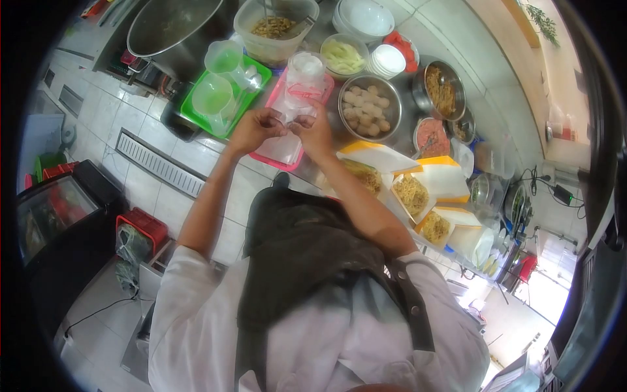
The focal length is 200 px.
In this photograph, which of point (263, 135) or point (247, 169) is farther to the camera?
point (247, 169)

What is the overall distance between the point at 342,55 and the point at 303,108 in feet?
0.61

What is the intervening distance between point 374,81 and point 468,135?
0.49m

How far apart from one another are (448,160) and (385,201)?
0.916 feet

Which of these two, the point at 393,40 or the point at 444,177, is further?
the point at 444,177

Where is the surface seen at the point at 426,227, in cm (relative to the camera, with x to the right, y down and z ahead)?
(41.3, 11.7, 73.3)

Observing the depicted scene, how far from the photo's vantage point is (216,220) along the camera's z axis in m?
0.37

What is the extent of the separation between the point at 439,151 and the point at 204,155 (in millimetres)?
1401

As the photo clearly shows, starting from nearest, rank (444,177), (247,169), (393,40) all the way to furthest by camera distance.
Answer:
(393,40) → (444,177) → (247,169)

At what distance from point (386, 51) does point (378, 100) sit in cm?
15.8

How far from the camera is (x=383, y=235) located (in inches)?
14.51

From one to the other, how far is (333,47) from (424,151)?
42.4 centimetres

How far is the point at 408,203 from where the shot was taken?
663 millimetres

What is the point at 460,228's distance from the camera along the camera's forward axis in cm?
72.6

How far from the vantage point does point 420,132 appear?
58.7 cm

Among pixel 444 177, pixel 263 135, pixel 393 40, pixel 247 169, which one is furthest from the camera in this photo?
pixel 247 169

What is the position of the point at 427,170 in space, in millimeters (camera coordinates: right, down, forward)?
(346, -95, 610)

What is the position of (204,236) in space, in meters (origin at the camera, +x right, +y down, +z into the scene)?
(-0.249, 0.078, 0.355)

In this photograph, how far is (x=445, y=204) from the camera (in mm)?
665

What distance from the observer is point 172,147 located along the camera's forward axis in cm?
121.9

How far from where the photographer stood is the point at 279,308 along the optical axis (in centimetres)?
18.0

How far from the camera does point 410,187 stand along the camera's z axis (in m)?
0.66
